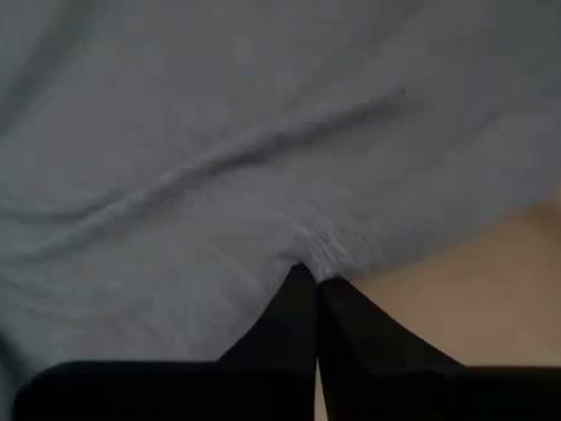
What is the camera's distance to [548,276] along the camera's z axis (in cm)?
15.5

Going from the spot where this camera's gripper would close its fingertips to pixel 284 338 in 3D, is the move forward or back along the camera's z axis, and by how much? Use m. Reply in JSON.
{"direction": "back", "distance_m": 0.045}

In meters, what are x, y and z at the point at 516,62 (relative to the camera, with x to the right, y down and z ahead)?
(0.090, -0.056, 0.145)

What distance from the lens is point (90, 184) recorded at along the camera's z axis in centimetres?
17.8

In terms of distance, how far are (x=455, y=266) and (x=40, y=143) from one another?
202 mm

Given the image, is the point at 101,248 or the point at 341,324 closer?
the point at 341,324

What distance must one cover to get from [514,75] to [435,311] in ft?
0.33

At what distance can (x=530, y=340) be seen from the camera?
157mm

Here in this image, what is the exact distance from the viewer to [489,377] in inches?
1.36

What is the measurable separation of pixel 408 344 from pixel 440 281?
11.1 centimetres

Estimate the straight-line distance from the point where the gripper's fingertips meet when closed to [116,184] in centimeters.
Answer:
11.3

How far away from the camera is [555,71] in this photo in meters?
0.14

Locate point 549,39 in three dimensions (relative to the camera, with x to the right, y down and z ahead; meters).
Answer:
(0.102, -0.065, 0.143)

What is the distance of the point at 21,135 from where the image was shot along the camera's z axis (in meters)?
0.19

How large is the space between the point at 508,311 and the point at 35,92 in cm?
24.0

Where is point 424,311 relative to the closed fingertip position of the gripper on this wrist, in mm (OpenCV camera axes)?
(53, 25, 56)

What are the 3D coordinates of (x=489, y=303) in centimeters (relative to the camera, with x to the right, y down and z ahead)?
(8.8, 3.9, 16.0)

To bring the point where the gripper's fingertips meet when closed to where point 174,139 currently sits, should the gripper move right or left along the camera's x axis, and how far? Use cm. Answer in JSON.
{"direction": "left", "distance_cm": 5.7}

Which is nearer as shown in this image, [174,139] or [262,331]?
[262,331]

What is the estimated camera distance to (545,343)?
6.13 inches

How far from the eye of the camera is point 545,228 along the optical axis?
15.5 cm

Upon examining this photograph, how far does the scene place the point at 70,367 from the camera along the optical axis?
3.5 cm

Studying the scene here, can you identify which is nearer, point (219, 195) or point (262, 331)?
point (262, 331)

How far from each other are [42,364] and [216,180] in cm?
12.3

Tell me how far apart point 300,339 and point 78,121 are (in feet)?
0.55
